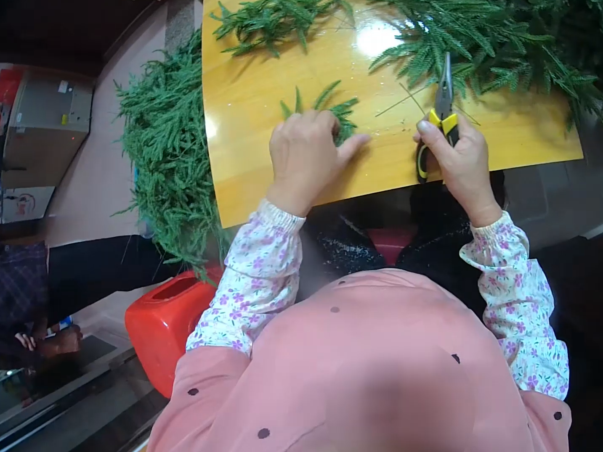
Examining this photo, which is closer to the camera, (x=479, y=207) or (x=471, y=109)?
(x=479, y=207)

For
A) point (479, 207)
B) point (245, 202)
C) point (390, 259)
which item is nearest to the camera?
point (479, 207)

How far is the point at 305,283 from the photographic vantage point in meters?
0.41

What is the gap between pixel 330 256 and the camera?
42.2 cm

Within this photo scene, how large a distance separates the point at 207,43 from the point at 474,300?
63.7 cm

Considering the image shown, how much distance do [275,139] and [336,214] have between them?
0.19 metres

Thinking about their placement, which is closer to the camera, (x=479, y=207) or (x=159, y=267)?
(x=479, y=207)

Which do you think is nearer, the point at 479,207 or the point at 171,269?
the point at 479,207

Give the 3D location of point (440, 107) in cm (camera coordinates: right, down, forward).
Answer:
(14.1, -12.7, 22.2)

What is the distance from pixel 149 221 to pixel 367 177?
0.61 metres

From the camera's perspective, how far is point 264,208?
286 mm

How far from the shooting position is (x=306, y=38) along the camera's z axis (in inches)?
12.83

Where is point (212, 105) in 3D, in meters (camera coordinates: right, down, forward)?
(-0.155, -0.205, 0.393)

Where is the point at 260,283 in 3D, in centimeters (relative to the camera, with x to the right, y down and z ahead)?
(-4.9, 6.6, 29.7)

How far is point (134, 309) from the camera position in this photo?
60.5 cm

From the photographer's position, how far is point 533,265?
0.21 metres

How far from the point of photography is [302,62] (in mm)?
333

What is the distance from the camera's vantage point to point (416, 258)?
406mm

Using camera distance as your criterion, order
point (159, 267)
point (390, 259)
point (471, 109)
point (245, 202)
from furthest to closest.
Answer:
point (159, 267), point (390, 259), point (245, 202), point (471, 109)

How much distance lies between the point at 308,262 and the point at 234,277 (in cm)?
14.4

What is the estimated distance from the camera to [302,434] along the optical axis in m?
0.14

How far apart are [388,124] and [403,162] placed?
0.177ft

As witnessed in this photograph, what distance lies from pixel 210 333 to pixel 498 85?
462mm
